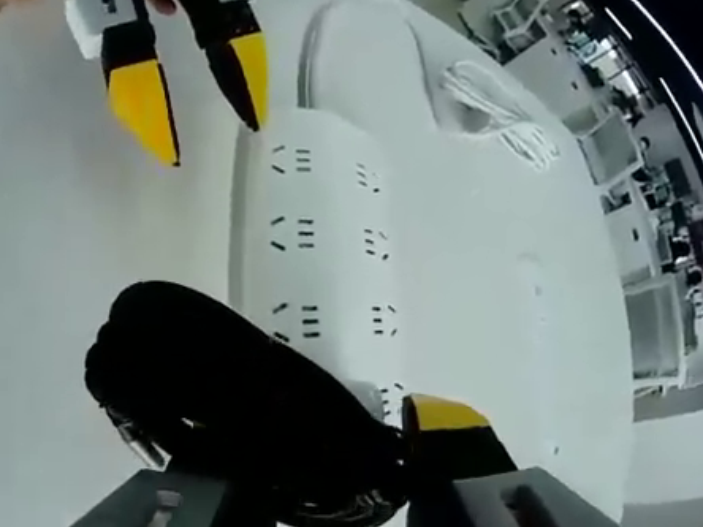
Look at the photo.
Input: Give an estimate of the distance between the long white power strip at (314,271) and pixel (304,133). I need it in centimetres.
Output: Roughly 8.7 centimetres.
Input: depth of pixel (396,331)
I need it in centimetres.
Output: Roughly 20.3 centimetres.
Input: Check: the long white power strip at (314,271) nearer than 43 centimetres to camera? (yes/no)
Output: Yes.
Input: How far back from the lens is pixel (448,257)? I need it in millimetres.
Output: Roughly 273 millimetres.
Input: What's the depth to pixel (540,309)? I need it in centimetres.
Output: Roughly 34.1 centimetres.
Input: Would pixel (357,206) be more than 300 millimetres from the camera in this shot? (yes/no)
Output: No.
